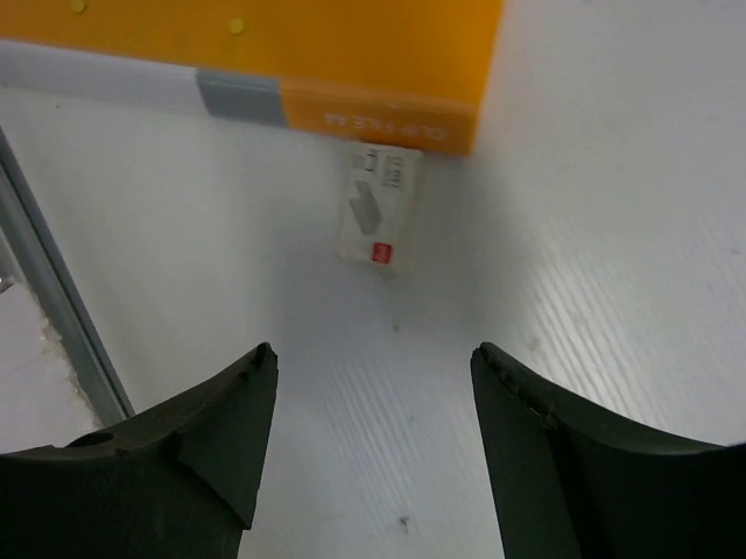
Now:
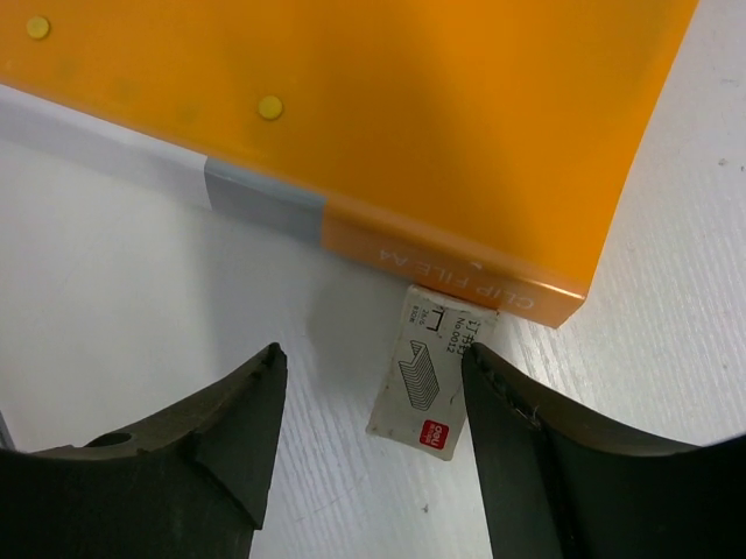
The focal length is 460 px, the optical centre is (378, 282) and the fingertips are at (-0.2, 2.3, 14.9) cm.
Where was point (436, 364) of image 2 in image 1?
[376, 197]
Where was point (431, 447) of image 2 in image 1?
[380, 263]
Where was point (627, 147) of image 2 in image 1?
out of view
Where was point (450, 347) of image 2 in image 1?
[384, 182]
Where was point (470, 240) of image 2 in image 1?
[387, 91]
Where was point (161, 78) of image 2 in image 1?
[160, 20]
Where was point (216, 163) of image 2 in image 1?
[203, 72]
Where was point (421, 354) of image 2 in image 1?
[364, 191]
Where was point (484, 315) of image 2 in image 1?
[408, 153]
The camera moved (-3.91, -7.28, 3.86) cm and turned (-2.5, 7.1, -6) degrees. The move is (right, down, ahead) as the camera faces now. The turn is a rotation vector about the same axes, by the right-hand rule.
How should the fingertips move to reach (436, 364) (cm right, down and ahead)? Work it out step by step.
In image 1: (376, 197)
Lens distortion: small
Without the rotation = (376, 197) rotated by (2.5, -7.1, 6) degrees = (329, 173)
Disparity in y = 173 - 364 = -191 px
Pixels from centre = 173 - 282 = -109 px
Depth = (focal length * move down - pixels from centre * move ahead) / disparity = (460 * (-7.28) - (-109) * 3.86) / (-191) = (-3348.8 - (-420.74)) / (-191) = -2928.06 / (-191) = 15.3 cm
Right of the camera = (x - centre x) * depth / focal length = (436 - 378) * 15.3 / 460 = 1.9 cm
Down from the camera = (y - centre y) * depth / focal length = (364 - 282) * 15.3 / 460 = 2.7 cm
Offset = (right, down, depth) - fingertips = (1.9, 2.7, 15.3) - (-0.2, 2.3, 14.9) = (2.1, 0.4, 0.4) cm
Between the fingers? maybe
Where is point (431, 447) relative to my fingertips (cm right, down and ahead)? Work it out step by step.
In image 1: (380, 263)
Lens distortion: small
Without the rotation = (380, 263) rotated by (2.5, -7.1, 6) degrees = (326, 240)
Disparity in y = 240 - 447 = -207 px
Pixels from centre = 240 - 282 = -42 px
Depth = (focal length * move down - pixels from centre * move ahead) / disparity = (460 * (-7.28) - (-42) * 3.86) / (-207) = (-3348.8 - (-162.12)) / (-207) = -3186.68 / (-207) = 15.4 cm
Right of the camera = (x - centre x) * depth / focal length = (431 - 378) * 15.4 / 460 = 1.8 cm
Down from the camera = (y - centre y) * depth / focal length = (447 - 282) * 15.4 / 460 = 5.5 cm
Offset = (right, down, depth) - fingertips = (1.8, 5.5, 15.4) - (-0.2, 2.3, 14.9) = (2.0, 3.2, 0.5) cm
Between the fingers? no
